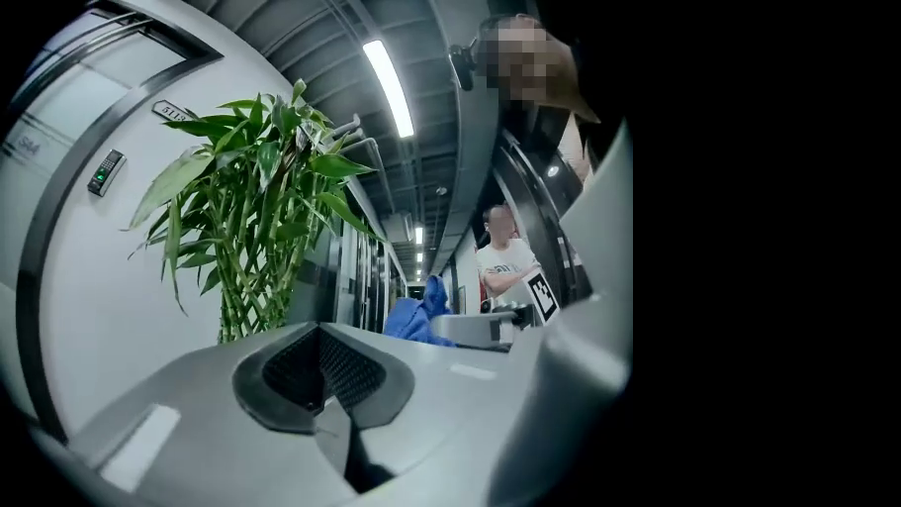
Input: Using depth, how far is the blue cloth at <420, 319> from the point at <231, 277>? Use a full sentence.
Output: The estimated distance from the point at <231, 277> to the blue cloth at <420, 319> is 36.4 centimetres.
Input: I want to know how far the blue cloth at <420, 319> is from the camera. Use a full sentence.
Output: As far as I can tell, the blue cloth at <420, 319> is 10.8 centimetres from the camera.
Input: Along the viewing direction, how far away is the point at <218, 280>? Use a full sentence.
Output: As far as I can tell, the point at <218, 280> is 51.5 centimetres from the camera.
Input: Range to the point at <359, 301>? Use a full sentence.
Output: The point at <359, 301> lies at roughly 203.7 centimetres from the camera.
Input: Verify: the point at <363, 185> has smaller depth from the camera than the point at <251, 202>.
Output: nope
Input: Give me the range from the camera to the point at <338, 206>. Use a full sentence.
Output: The camera sees the point at <338, 206> at a depth of 35.4 centimetres.
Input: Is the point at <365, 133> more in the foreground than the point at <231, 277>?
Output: nope
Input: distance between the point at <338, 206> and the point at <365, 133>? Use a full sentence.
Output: As the crow flies, the point at <338, 206> to the point at <365, 133> is 198.7 centimetres.
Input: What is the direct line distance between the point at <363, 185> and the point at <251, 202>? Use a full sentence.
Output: The distance separating the point at <363, 185> and the point at <251, 202> is roughly 290.4 centimetres.
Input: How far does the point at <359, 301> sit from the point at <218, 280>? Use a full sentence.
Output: The estimated distance from the point at <359, 301> to the point at <218, 280> is 192.4 centimetres.
